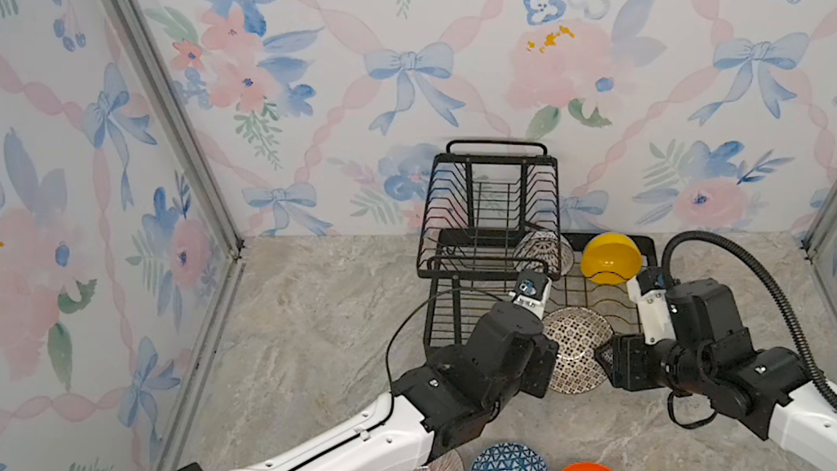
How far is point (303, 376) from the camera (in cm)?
103.6
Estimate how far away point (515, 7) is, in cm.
91.3
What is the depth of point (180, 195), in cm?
108.6
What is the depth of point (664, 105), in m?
1.043
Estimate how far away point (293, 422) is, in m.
0.975
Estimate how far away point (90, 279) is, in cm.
82.5
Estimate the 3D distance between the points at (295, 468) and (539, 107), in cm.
77.2
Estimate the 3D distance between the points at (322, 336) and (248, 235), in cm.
32.2
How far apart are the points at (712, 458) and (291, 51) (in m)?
0.917
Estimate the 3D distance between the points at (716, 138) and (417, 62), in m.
0.542
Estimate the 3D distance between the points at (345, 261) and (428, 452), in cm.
71.2
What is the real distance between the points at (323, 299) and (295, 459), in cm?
68.5
